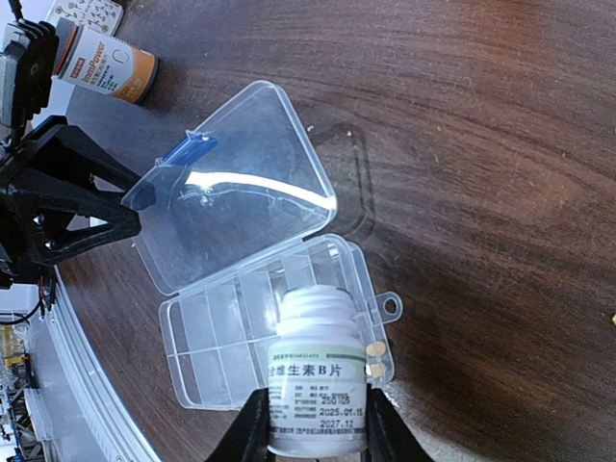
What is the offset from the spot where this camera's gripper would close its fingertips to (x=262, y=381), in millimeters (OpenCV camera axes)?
(-25, 17, 48)

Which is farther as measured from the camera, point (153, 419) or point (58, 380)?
point (58, 380)

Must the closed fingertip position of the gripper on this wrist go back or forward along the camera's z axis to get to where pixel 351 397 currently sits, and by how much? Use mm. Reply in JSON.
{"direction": "back", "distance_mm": 17}

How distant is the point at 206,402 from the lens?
150 mm

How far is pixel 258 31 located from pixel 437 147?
14.3cm

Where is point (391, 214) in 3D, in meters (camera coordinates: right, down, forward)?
(0.030, -0.006, 0.124)

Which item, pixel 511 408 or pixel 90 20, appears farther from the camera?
pixel 90 20

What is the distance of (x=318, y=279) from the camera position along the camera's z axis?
127mm

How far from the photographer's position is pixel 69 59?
0.188 metres

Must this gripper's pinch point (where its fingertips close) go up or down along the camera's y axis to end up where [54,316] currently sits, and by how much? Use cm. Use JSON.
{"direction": "down", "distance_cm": 8.5}

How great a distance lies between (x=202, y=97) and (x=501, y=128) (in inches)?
7.35

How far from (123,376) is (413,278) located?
270mm

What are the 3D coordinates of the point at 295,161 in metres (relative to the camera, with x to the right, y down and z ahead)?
(-0.007, -0.028, 0.134)

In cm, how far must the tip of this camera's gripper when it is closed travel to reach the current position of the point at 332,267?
5.1

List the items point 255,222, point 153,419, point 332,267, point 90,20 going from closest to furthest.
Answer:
point 332,267 < point 255,222 < point 153,419 < point 90,20

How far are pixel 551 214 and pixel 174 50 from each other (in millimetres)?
300

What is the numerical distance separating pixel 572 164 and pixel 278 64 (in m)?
0.153

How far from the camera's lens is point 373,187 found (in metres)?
0.129

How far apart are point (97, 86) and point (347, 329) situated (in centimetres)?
28.6

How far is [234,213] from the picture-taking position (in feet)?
0.511

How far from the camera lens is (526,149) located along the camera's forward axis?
0.096 m

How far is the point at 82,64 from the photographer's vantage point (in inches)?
7.82

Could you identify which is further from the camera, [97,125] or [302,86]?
[97,125]

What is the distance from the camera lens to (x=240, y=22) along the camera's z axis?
195 millimetres

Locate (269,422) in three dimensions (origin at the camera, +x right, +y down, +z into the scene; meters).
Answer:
(-0.012, 0.051, 0.076)

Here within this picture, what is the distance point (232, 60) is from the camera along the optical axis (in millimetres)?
192

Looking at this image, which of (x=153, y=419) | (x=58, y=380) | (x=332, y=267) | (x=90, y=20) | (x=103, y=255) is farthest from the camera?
(x=58, y=380)
